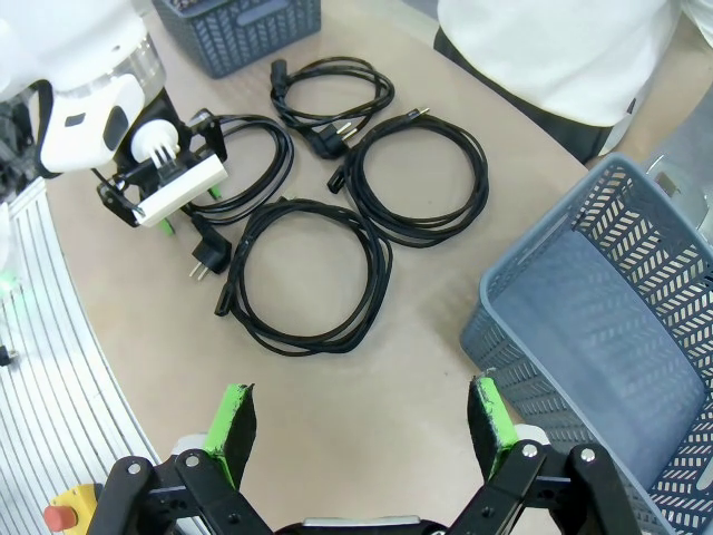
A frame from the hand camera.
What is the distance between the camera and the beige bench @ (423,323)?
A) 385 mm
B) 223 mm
A)
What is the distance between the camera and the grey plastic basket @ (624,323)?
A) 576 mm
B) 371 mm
B)
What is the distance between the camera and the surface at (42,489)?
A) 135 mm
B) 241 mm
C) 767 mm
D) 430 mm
D)
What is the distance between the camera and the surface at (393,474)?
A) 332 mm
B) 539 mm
A)
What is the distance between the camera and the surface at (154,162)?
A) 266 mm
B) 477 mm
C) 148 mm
A)
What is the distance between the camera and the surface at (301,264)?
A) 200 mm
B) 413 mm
B)
